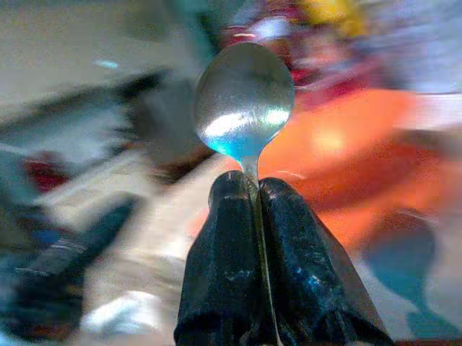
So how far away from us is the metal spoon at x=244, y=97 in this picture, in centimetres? 12.0
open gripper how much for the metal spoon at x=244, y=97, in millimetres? 39
